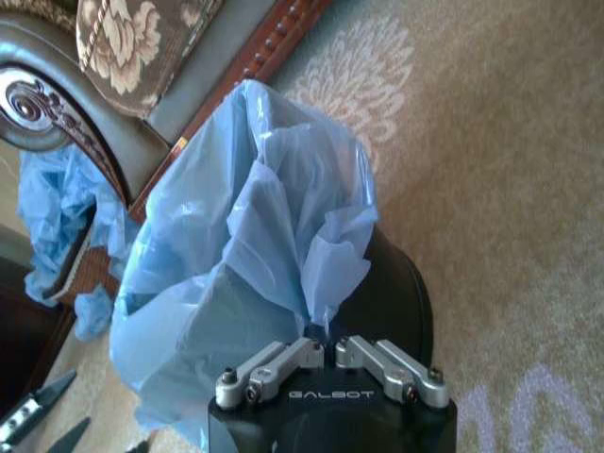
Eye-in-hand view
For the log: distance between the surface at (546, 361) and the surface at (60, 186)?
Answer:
About 158.1 centimeters
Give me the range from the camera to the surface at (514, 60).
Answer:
About 40.4 centimeters
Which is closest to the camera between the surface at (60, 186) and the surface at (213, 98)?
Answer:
The surface at (213, 98)
